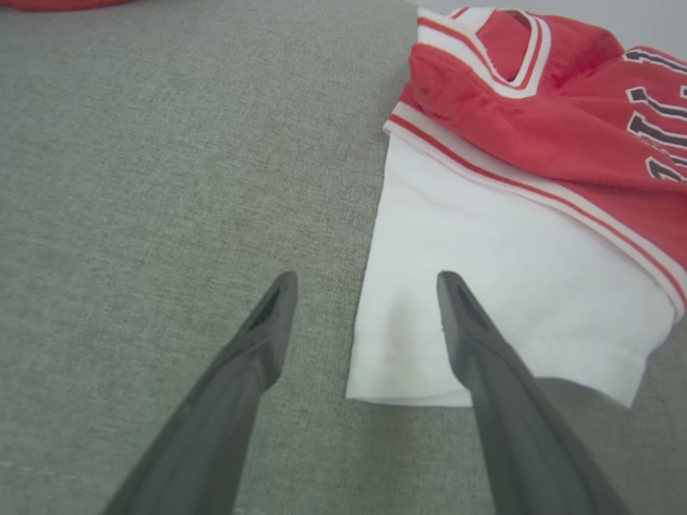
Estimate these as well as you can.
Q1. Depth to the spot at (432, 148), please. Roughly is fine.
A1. 18 centimeters.

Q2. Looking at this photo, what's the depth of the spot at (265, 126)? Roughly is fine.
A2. 17 centimeters.

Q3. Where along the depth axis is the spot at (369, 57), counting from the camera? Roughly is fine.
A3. 23 centimeters.

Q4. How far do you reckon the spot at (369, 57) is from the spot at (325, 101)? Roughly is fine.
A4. 6 centimeters.

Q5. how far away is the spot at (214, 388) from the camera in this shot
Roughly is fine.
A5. 7 centimeters.

